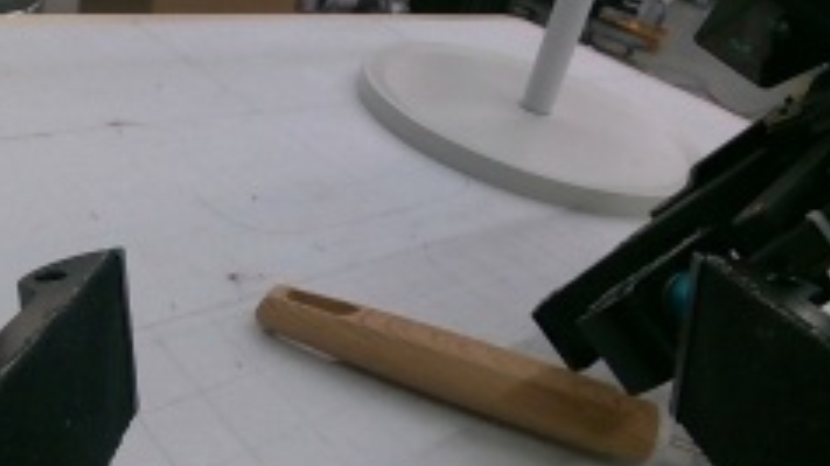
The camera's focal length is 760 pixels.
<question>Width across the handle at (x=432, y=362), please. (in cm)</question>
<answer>2.1 centimeters</answer>
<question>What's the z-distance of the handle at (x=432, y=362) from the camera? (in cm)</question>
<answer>22.1 centimeters</answer>
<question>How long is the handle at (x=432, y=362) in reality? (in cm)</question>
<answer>12.1 centimeters</answer>
